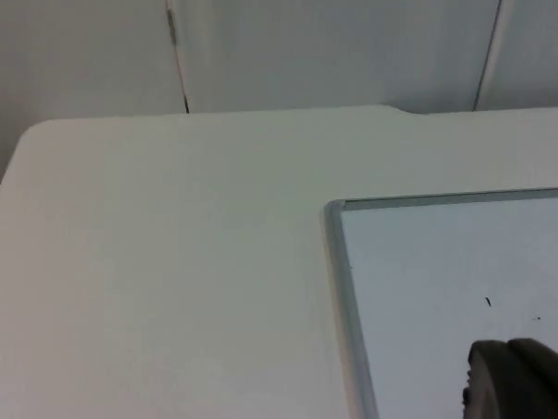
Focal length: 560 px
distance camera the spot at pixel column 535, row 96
31.4 in
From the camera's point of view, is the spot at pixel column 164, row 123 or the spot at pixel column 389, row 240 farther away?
the spot at pixel column 164, row 123
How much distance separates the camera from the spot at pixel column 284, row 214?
24.2 in
